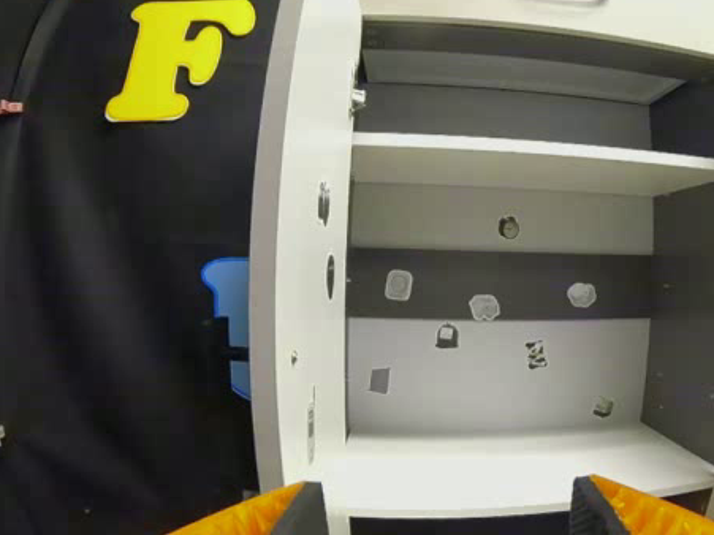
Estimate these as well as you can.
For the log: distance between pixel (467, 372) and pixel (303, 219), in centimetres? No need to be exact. 57
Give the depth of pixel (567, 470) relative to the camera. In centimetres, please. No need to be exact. 58
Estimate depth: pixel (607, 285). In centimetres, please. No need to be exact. 75
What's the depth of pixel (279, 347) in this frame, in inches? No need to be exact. 10
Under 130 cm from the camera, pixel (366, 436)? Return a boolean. true
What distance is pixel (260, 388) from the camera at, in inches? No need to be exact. 10
